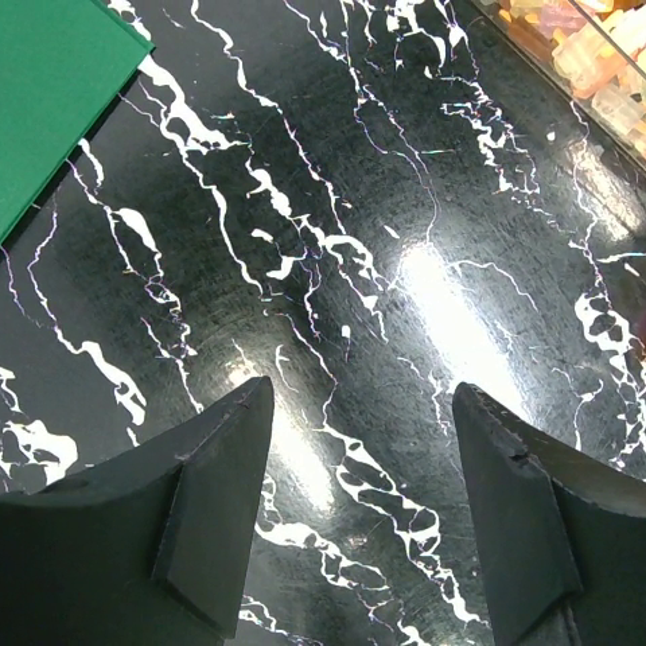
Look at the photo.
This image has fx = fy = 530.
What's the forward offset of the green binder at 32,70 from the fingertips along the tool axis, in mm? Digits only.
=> 178
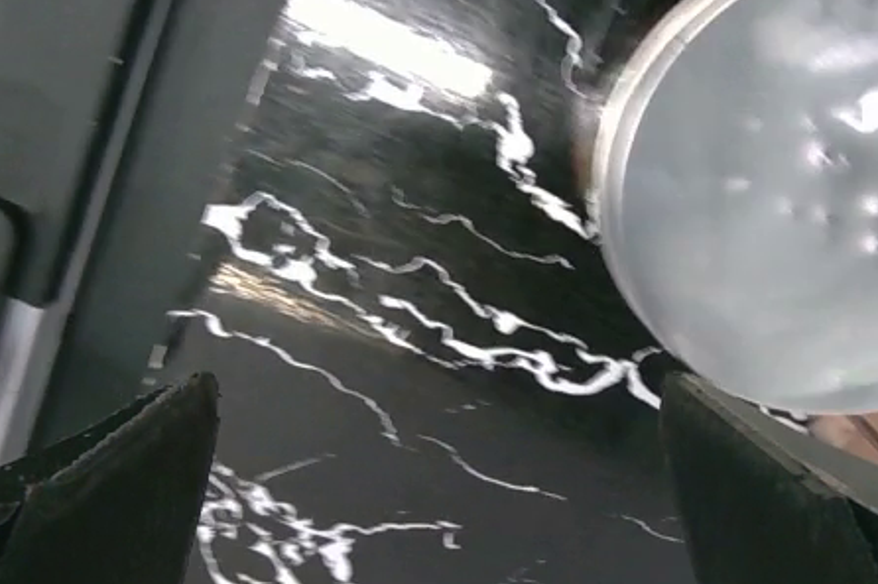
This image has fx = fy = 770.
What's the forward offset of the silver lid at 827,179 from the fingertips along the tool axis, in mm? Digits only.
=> 17
